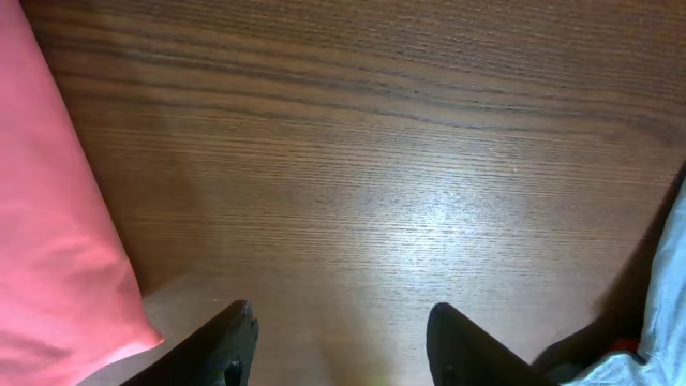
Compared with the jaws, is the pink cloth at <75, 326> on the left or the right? Left.
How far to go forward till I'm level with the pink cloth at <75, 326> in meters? 0.047 m.
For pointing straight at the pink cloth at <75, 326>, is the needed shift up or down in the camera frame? Down.
